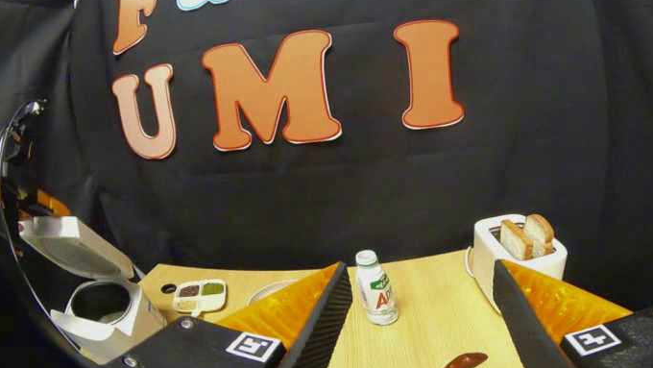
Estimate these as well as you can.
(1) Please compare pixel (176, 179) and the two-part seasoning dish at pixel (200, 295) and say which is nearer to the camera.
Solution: two-part seasoning dish at pixel (200, 295)
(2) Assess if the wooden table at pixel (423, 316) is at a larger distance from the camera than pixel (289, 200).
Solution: no
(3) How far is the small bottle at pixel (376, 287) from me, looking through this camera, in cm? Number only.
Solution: 52.4
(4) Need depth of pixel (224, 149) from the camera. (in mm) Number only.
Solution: 846
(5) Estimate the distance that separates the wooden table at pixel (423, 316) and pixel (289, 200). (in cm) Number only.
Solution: 48.8
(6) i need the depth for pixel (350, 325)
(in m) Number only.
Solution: 0.588
